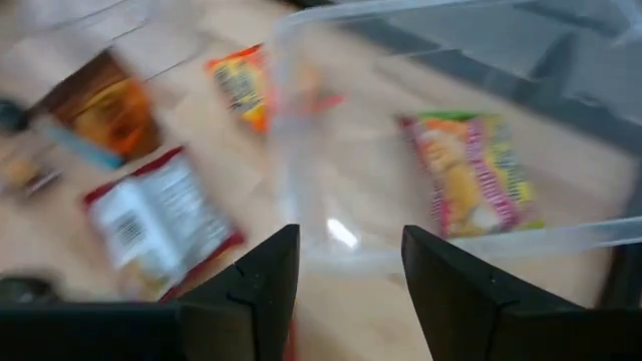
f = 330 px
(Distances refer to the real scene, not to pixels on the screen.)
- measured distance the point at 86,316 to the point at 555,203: 0.387 metres
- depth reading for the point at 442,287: 0.077 metres
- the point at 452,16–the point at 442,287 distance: 0.454 metres
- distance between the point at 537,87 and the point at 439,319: 0.401 metres
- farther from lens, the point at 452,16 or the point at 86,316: the point at 452,16
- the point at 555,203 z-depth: 0.322 metres
